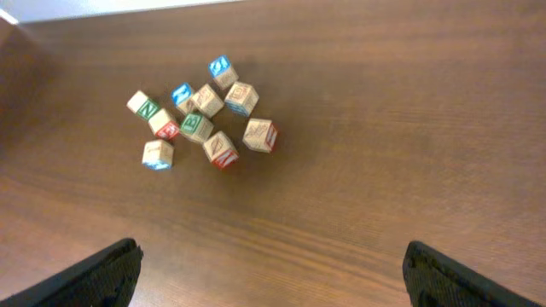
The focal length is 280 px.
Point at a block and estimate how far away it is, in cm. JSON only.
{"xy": [220, 152], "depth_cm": 35.2}
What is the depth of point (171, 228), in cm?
36.6
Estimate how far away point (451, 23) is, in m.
0.359
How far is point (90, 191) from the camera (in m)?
0.440
